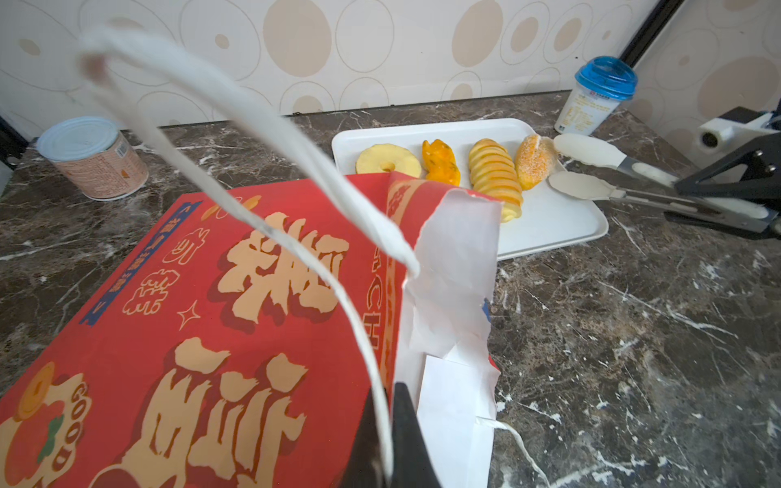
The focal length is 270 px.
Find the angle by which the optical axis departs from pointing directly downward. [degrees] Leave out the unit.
35

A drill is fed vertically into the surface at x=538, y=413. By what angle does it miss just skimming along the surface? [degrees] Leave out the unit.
90

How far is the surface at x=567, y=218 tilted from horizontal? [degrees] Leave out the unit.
0

